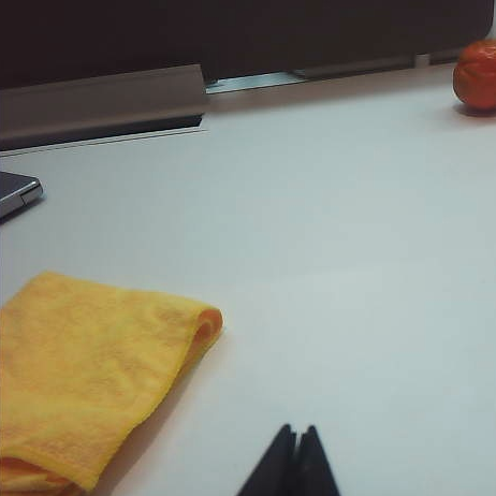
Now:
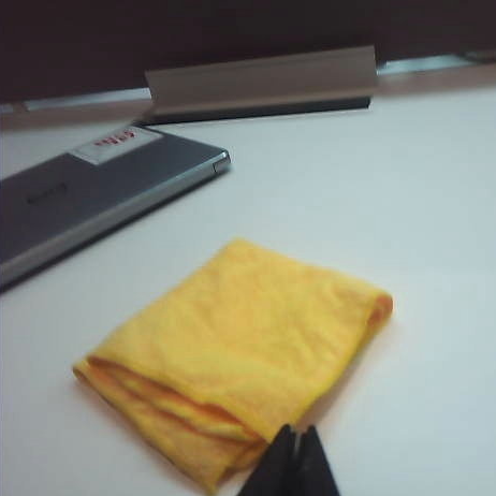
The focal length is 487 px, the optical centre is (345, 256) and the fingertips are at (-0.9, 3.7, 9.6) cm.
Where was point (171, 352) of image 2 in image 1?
out of view
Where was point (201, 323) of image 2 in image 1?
[0, 371]
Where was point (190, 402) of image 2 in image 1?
out of view
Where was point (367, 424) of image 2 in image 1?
[196, 443]
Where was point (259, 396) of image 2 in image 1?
[65, 438]
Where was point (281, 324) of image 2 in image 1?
[97, 357]
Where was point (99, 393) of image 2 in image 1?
out of view
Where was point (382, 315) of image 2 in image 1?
[211, 330]
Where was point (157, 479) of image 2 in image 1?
out of view
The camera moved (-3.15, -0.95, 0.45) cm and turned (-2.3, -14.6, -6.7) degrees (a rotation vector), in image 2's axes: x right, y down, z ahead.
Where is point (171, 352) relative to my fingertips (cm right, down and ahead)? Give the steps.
Same point in image 1: out of view, so can't triangulate
Estimated depth ≈ 29.0 cm
Right of the camera = (x − centre x) × depth ÷ focal length = (171 − 345) × 29.0 ÷ 487 = -10.4 cm
Down from the camera = (y − centre y) × depth ÷ focal length = (352 − 256) × 29.0 ÷ 487 = 5.7 cm
From the fingertips = (right, down, depth) − fingertips = (-10.4, 5.7, 29.0) − (-0.9, 3.7, 9.6) = (-9.5, 2.0, 19.4) cm
Would the fingertips close on that exact spot? no
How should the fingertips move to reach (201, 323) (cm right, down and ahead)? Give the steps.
Same point in image 1: (0, 371)
Lens distortion: small
Without the rotation = (0, 371) rotated by (2.3, 14.6, 6.7) degrees = (154, 308)
Shift in x = 154 − 201 = -47 px
Pixels from centre = 154 − 345 = -191 px
Depth = (focal length × move right − pixels from centre × move ahead) ÷ shift = (487 × (-3.15) − (-191) × 0.45) ÷ (-47) = (-1534.05 − (-85.95)) ÷ (-47) = -1448.1 ÷ (-47) = 30.8 cm
Right of the camera = (x − centre x) × depth ÷ focal length = (201 − 345) × 30.8 ÷ 487 = -9.1 cm
Down from the camera = (y − centre y) × depth ÷ focal length = (323 − 256) × 30.8 ÷ 487 = 4.2 cm
From the fingertips = (right, down, depth) − fingertips = (-9.1, 4.2, 30.8) − (-0.9, 3.7, 9.6) = (-8.2, 0.5, 21.2) cm
Would the fingertips close on that exact spot? no
